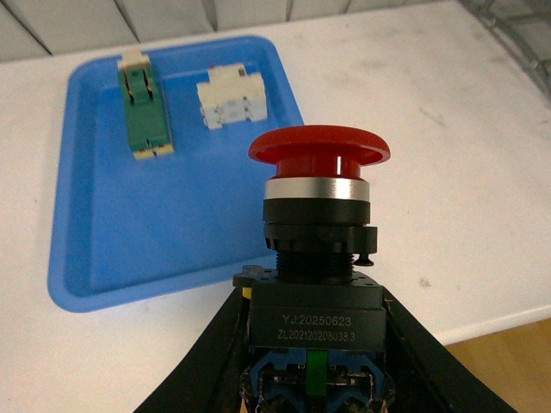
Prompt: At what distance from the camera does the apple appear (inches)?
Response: not in the image

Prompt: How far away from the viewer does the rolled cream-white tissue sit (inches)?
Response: not in the image

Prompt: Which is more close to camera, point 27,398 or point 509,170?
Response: point 27,398

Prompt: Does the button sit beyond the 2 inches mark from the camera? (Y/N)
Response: Y

